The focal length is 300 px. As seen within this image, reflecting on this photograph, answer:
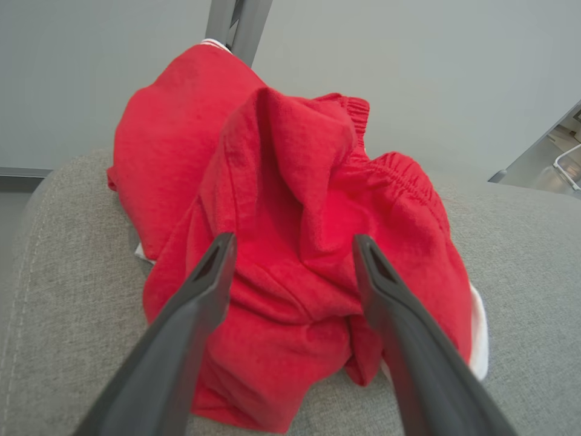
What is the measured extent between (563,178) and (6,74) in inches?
132.89

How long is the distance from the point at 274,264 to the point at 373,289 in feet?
0.13

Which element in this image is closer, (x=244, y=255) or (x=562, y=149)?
(x=244, y=255)

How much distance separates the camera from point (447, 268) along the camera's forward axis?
4.95 inches

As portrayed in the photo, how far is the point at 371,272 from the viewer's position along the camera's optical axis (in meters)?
0.09

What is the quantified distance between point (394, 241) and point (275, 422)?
8.6cm

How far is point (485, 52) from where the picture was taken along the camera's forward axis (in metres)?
0.60

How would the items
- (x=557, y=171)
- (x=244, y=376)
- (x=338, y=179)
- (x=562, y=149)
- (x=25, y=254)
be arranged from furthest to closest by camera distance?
(x=562, y=149)
(x=557, y=171)
(x=25, y=254)
(x=338, y=179)
(x=244, y=376)

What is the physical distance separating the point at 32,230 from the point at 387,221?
21.8cm

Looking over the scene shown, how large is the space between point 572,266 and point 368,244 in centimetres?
40.3

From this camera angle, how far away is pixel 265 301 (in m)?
0.11

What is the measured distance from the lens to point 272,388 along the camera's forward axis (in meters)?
0.10

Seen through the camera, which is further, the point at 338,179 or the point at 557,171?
the point at 557,171

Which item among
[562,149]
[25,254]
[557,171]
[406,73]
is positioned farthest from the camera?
[562,149]

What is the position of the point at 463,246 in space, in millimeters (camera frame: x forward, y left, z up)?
(289, -168, -28)

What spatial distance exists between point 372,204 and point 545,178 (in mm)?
2877

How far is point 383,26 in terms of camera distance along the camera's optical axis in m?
0.50

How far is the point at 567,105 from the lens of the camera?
0.82m

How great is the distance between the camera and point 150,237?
0.436 ft

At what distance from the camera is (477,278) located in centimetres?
26.0

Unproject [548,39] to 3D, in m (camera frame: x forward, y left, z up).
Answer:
(0.615, -0.552, 0.383)

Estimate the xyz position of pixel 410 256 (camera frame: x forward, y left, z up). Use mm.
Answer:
(125, -50, -16)

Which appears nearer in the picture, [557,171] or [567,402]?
[567,402]
